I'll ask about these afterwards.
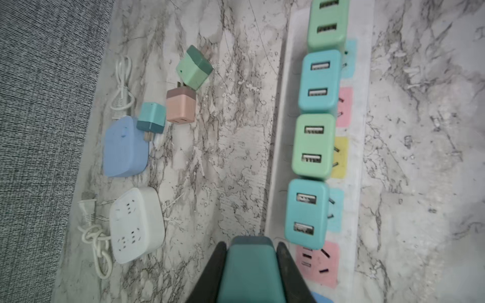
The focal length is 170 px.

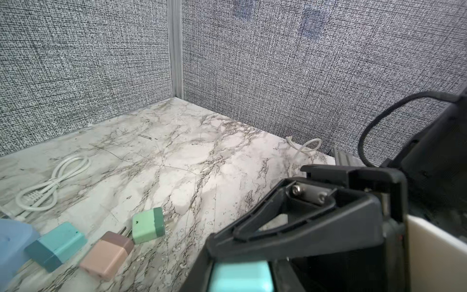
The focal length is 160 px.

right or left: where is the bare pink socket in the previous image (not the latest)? right
